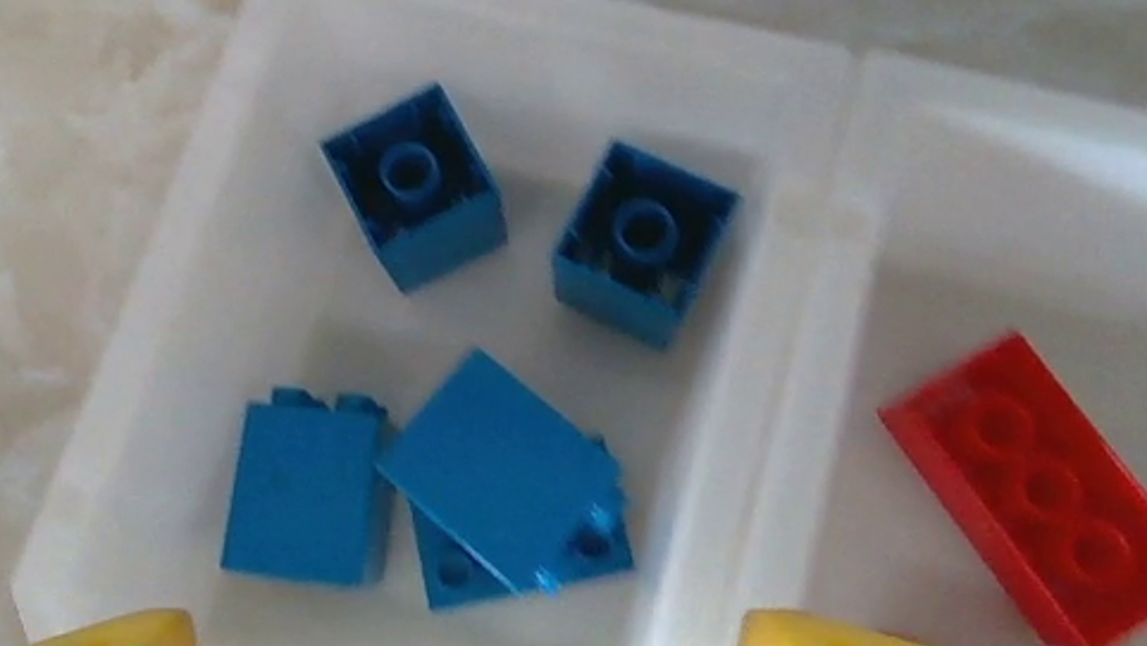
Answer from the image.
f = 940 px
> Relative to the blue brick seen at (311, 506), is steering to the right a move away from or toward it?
away from
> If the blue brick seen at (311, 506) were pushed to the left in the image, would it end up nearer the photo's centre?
no
